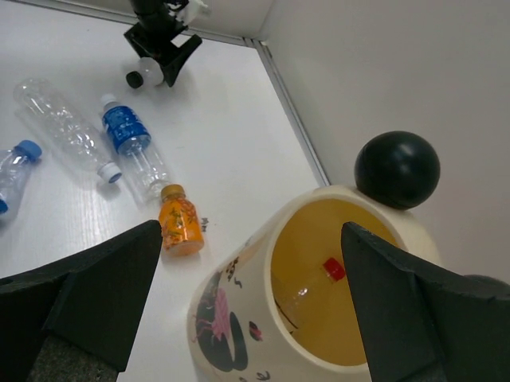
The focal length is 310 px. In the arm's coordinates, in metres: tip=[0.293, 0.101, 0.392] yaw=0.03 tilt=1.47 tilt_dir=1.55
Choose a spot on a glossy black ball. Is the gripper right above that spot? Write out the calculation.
Glossy black ball: pixel (397, 170)
Going straight down, the gripper lands at: (136, 337)
Error right in the picture ≈ 0.142 m
Error up in the picture ≈ 0.095 m
Picture right, in the arm's axes = (cos(yaw), sin(yaw)) = (cos(0.03), sin(0.03)) = (1.000, 0.030)
Picture up, in the arm's axes = (-sin(yaw), cos(yaw)) = (-0.030, 1.000)
Move = error right * picture right + error up * picture up = 0.142 * (1.000, 0.030) + 0.095 * (-0.030, 1.000) = (0.139, 0.099) m
Target = tip + move = (0.293, 0.101) + (0.139, 0.099) = (0.432, 0.200) m
Length of the move = sqrt(0.139^2 + 0.099^2) = 0.171 m
Lined up (within 0.02 m)? 0.171 >= 0.02, so no
